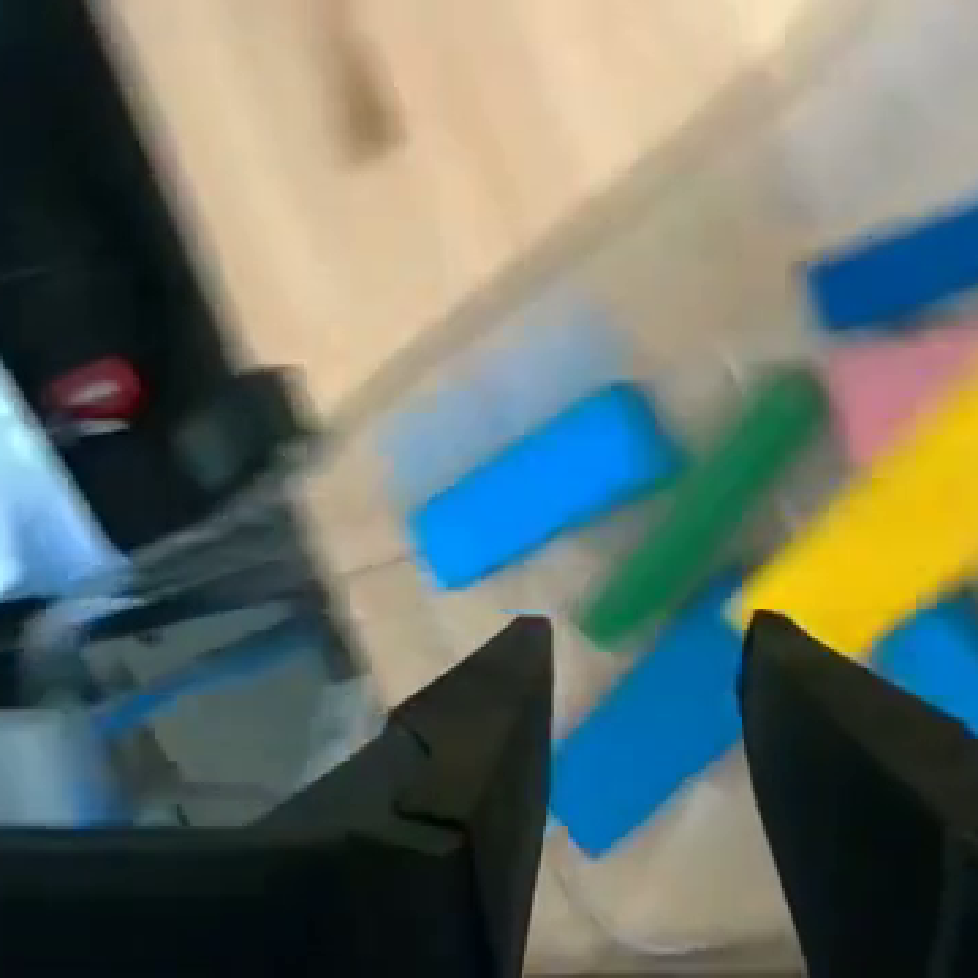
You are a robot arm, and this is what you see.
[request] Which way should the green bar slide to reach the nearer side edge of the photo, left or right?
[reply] right
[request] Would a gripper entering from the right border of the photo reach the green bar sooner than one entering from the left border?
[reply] yes
